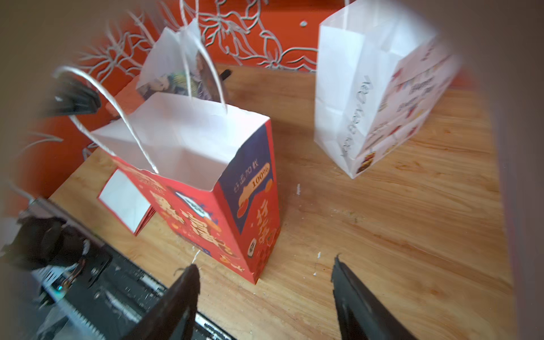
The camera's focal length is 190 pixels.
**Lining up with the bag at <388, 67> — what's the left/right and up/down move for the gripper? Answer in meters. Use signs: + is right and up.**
+0.153, +0.084

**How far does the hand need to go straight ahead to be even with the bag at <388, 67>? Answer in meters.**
0.207

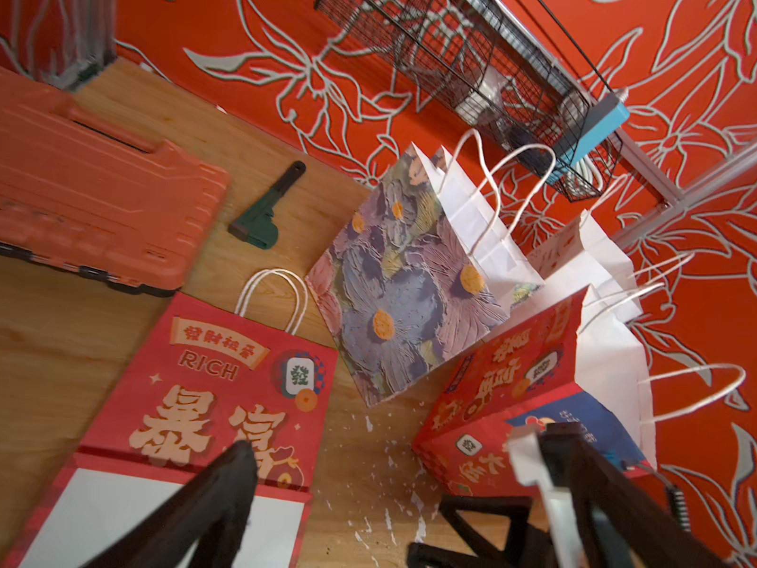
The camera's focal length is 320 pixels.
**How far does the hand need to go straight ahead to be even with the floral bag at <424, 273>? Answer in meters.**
0.247

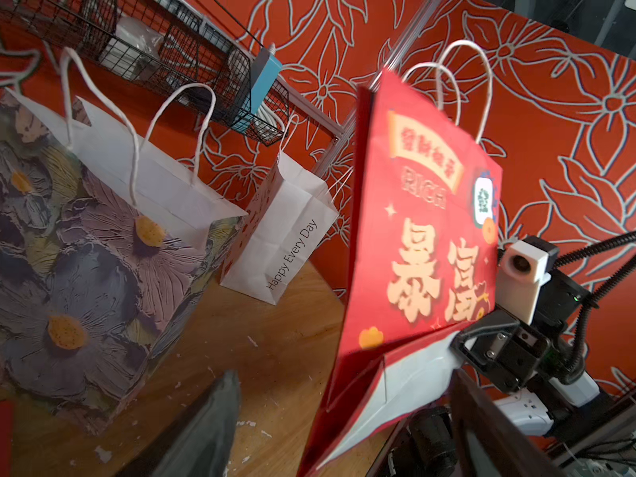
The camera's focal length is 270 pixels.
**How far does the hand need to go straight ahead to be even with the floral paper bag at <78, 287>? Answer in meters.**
0.134

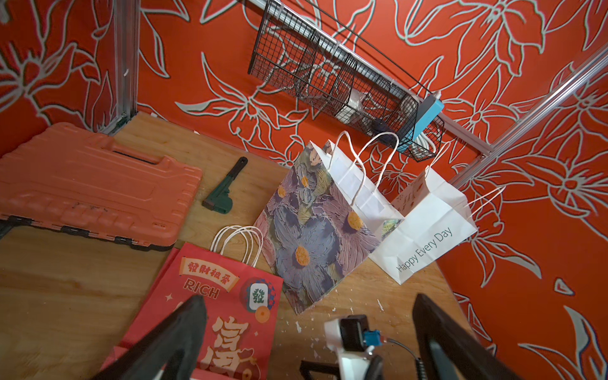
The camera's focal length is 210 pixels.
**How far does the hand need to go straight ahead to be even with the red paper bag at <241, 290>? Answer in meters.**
0.214

